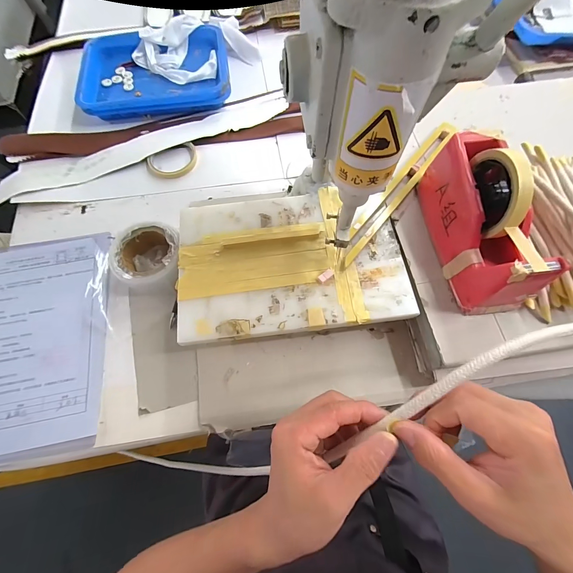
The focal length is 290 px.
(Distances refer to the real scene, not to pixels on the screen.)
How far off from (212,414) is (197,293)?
0.157 metres

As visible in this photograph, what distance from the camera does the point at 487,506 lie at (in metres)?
0.193

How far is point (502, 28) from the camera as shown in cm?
20.1

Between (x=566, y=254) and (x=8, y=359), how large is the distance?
28.18 inches

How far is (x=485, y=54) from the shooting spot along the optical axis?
0.221 meters

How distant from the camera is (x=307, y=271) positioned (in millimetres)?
391

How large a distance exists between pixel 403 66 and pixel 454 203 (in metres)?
0.229

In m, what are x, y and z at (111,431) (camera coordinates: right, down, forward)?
(-0.220, 0.183, 0.368)

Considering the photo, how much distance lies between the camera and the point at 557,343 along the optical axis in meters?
0.354

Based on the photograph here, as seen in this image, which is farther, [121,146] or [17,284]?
[121,146]

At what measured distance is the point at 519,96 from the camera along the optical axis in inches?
19.87

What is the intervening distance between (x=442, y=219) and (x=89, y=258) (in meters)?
0.512

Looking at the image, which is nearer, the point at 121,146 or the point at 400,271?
the point at 400,271

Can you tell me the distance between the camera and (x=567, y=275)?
1.119 ft

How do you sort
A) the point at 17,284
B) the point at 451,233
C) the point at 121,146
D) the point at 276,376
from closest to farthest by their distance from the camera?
the point at 451,233
the point at 276,376
the point at 17,284
the point at 121,146

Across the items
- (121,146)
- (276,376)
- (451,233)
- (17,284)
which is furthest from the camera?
(121,146)

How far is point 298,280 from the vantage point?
0.386 m

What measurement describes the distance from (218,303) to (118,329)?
0.165m

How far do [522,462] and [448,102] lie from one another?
53.6cm

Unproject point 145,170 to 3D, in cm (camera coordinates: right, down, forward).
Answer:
(-25.2, -20.7, 52.2)

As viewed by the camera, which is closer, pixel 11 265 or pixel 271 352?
pixel 271 352

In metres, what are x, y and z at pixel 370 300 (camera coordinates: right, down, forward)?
(0.105, 0.018, 0.372)

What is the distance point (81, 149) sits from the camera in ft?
1.742
